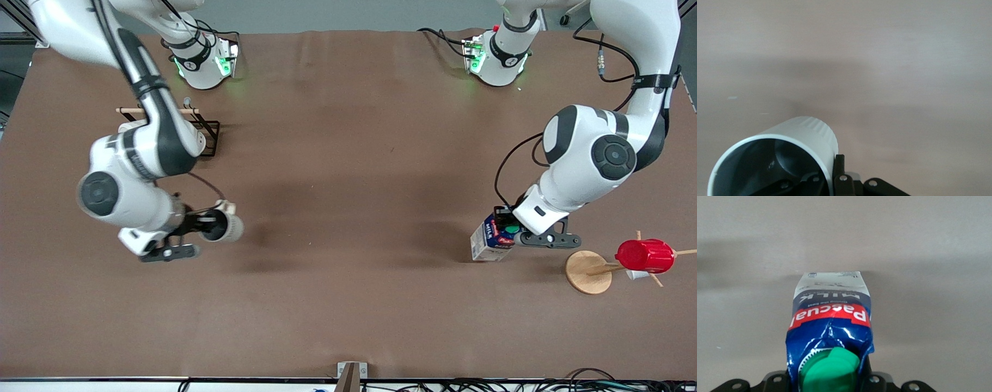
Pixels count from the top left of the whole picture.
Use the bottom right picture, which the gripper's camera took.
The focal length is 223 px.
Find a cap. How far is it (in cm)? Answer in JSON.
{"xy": [828, 380], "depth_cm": 11.2}
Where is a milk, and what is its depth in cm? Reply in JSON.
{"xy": [829, 318], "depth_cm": 12.2}
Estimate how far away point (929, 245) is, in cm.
35.4
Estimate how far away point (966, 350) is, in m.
0.38
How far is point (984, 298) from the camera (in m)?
0.37
